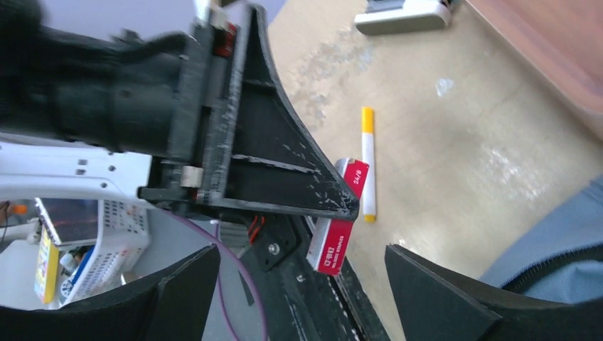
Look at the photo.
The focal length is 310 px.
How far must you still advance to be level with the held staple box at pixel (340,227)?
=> Roughly 2.6 centimeters.
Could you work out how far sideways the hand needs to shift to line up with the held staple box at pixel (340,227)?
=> Approximately 2.2 centimeters to the right.
